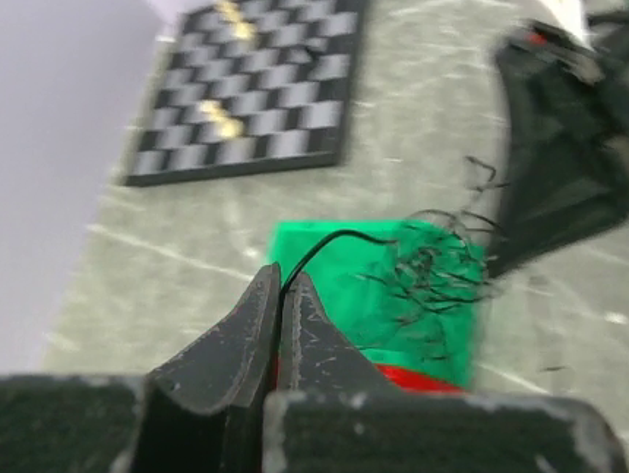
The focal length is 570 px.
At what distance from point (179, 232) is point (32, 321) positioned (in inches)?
8.40

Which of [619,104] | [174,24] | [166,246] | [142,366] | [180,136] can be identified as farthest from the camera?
[174,24]

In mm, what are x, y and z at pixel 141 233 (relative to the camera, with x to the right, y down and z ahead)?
(-221, -4, 727)

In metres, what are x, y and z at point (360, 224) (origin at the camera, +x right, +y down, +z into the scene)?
(0.040, -0.010, 0.498)

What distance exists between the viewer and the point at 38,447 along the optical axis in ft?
0.106

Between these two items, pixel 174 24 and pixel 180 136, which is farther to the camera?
pixel 174 24

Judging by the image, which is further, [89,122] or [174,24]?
[174,24]

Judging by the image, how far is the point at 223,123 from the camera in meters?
0.691

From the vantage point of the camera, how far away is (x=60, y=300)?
73.7cm

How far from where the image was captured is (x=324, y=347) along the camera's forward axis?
93 millimetres

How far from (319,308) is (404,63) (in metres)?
0.602

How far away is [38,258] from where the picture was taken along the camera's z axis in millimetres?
712

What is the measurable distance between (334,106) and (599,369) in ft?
1.261

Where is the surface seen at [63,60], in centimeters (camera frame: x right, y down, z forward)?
(-33.3, -23.3, 74.5)

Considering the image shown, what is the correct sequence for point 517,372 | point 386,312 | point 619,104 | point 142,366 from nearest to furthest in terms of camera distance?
point 619,104 < point 517,372 < point 386,312 < point 142,366

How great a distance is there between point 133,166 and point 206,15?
26.9 cm

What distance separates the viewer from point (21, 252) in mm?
692

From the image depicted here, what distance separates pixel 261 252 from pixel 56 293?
0.976 feet

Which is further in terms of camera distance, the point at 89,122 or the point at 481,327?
the point at 89,122

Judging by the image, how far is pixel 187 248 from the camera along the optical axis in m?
0.682

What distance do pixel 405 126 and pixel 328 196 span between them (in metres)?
0.115

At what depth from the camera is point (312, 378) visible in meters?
0.080

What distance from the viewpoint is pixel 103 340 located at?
67.3 cm
